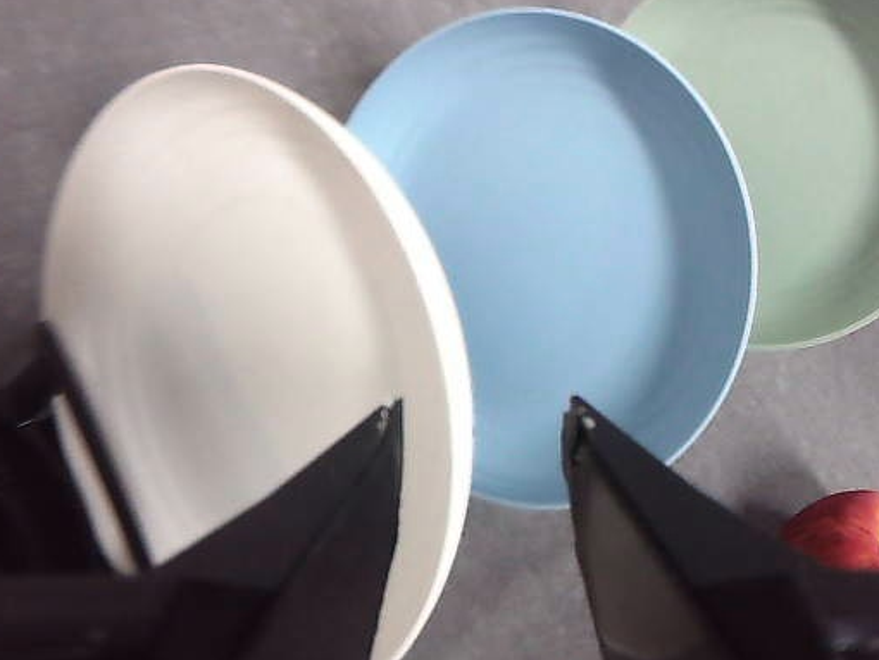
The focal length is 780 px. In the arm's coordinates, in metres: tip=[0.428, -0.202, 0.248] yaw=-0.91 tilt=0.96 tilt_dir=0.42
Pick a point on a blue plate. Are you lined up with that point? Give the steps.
Blue plate: at (569, 174)
Going straight down, the gripper lands at: (303, 625)
Error right in the picture ≈ 0.074 m
Error up in the picture ≈ 0.155 m
Picture right, in the arm's axes = (cos(yaw), sin(yaw)) = (cos(-0.91), sin(-0.91)) = (0.614, -0.790)
Picture up, in the arm's axes = (-sin(yaw), cos(yaw)) = (0.790, 0.614)
Move = error right × picture right + error up × picture up = 0.074 × (0.614, -0.790) + 0.155 × (0.790, 0.614) = (0.168, 0.037) m
New position = tip + move = (0.428, -0.202) + (0.168, 0.037) = (0.596, -0.165) m
Length of the move = √(0.168² + 0.037²) = 0.172 m
Lined up (within 0.02 m)? 0.172 ≥ 0.02, so no
